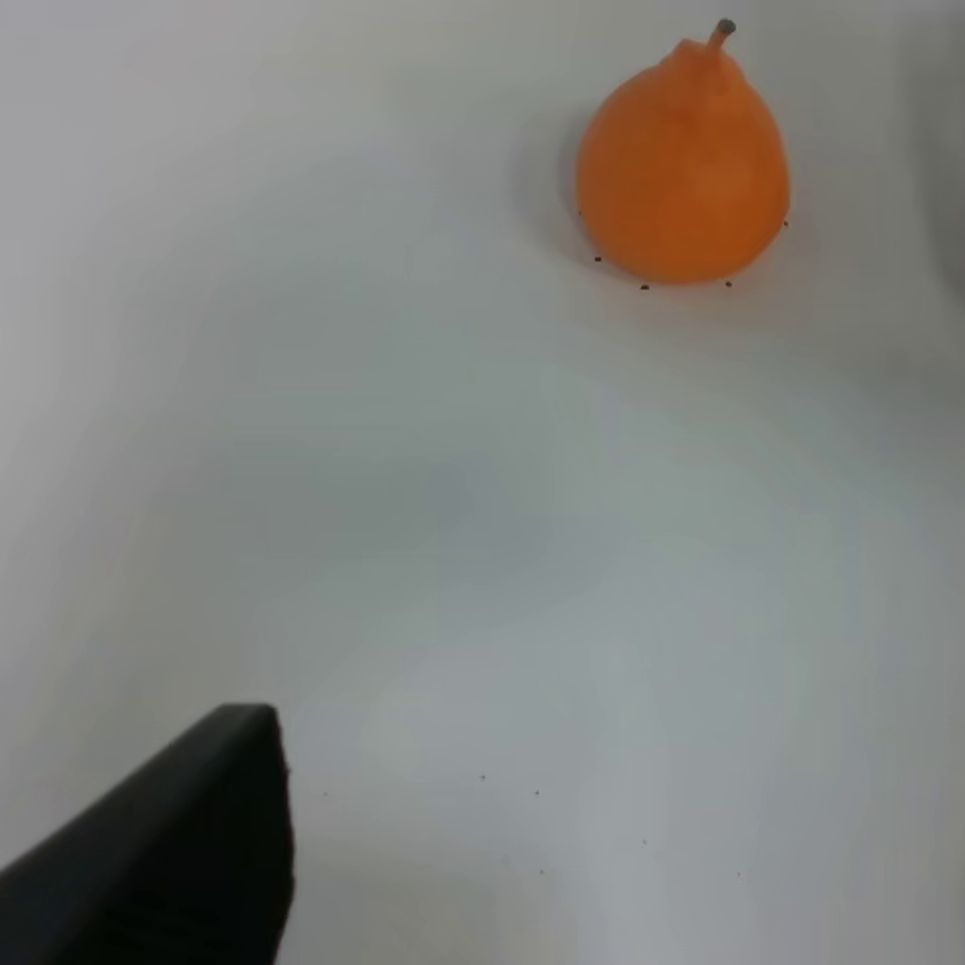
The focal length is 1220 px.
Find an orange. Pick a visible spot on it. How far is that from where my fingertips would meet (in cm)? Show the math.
Where the fingertips would meet: at (663, 787), depth ~ 12.4 cm
Orange: at (682, 163), depth ~ 44.0 cm
Ahead = object depth - fingertip depth = 44.0 - 12.4 = 31.6 cm
Right of the fingertips ~ 1.5 cm
Down from the fingertips ~ -14.8 cm
Distance = sqrt(ahead**2 + right**2 + down**2) = sqrt(31.6**2 + 1.5**2 + (-14.8)**2) = 34.9 cm
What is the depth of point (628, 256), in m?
0.470
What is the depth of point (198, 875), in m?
0.100
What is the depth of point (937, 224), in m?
0.511
